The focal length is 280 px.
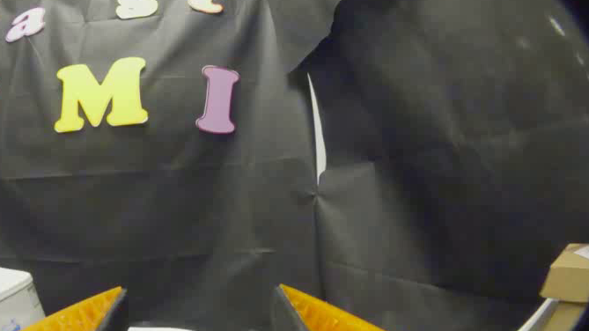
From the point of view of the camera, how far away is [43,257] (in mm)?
760

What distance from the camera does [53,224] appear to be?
0.80 m

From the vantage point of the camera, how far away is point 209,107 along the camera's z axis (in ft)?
3.50

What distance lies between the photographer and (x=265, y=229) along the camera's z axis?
1.10 meters

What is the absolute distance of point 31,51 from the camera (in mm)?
780

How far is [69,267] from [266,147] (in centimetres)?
100.5

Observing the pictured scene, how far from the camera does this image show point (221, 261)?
1084 mm

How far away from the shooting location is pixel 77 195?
33.68 inches

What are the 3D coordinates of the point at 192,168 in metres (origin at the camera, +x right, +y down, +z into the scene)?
(-0.396, 0.012, 1.057)

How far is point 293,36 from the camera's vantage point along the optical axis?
102.1cm

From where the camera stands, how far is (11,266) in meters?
0.67

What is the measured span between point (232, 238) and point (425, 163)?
2.645ft

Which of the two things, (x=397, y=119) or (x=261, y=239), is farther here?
(x=261, y=239)

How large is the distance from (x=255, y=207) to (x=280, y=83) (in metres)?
0.59

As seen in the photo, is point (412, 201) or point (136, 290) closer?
point (412, 201)

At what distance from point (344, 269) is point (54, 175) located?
1180 mm

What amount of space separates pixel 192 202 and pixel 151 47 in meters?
0.79

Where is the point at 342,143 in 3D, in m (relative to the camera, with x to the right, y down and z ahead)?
(0.172, -0.089, 0.981)

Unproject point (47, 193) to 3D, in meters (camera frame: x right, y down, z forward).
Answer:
(-0.954, 0.117, 0.800)

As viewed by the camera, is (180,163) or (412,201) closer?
(412,201)

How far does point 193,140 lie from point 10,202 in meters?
0.87
